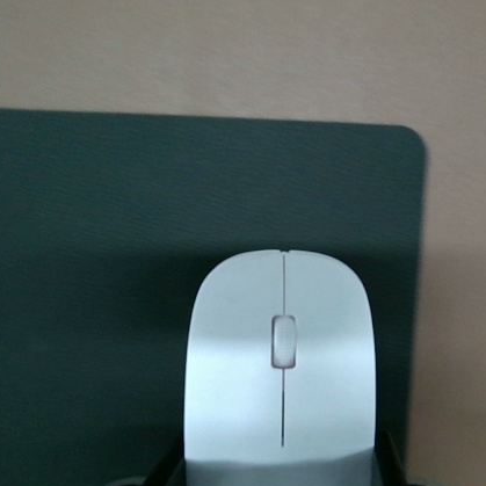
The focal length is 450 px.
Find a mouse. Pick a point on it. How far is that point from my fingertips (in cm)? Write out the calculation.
Where the fingertips would meet: at (282, 453), depth ~ 16.4 cm
Mouse: at (280, 397), depth ~ 13.3 cm
Ahead = object depth - fingertip depth = 13.3 - 16.4 = -3.1 cm
Right of the fingertips ~ 0.1 cm
Down from the fingertips ~ -2.9 cm
Total distance = sqrt(ahead**2 + right**2 + down**2) = sqrt((-3.1)**2 + 0.1**2 + (-2.9)**2) = 4.2 cm
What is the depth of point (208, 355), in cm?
13.3
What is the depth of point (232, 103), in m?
0.155
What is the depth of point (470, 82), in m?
0.160
